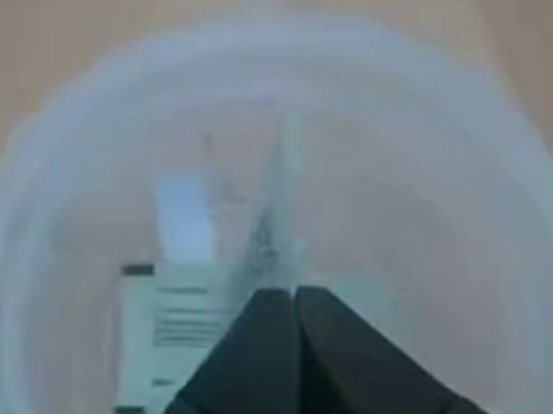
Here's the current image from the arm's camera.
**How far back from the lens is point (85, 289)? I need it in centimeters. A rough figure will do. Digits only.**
18

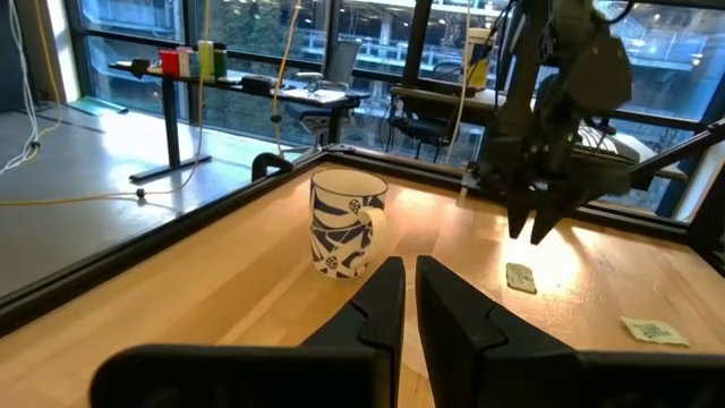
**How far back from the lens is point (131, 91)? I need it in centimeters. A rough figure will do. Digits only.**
357

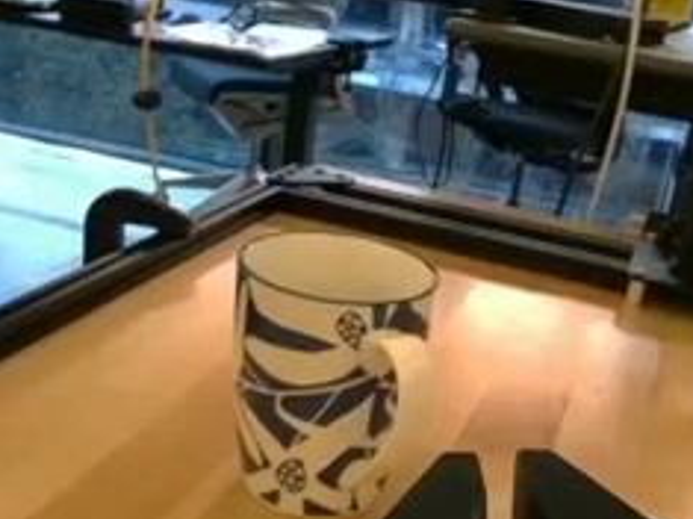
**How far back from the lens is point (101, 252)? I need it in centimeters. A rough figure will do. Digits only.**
67

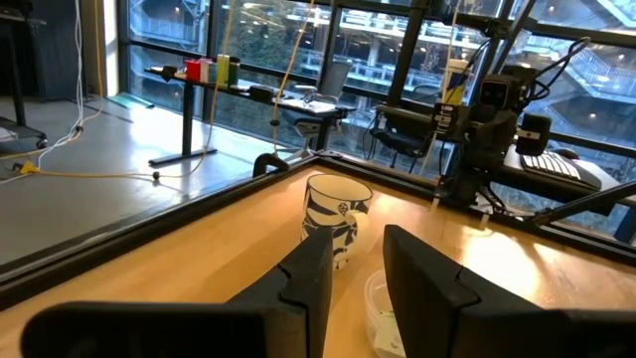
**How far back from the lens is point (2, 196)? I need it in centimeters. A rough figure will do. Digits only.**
172

